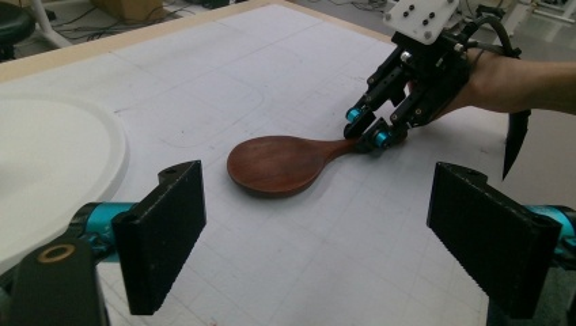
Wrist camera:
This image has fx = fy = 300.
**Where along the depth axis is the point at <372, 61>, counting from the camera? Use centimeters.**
50.6 centimeters

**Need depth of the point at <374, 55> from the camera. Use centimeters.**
52.6 centimeters

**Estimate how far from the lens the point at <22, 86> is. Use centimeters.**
32.2 centimeters

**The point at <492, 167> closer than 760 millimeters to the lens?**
Yep

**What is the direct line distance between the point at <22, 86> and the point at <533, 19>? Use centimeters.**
503.1 centimeters

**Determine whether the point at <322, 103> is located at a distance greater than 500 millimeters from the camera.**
Nope

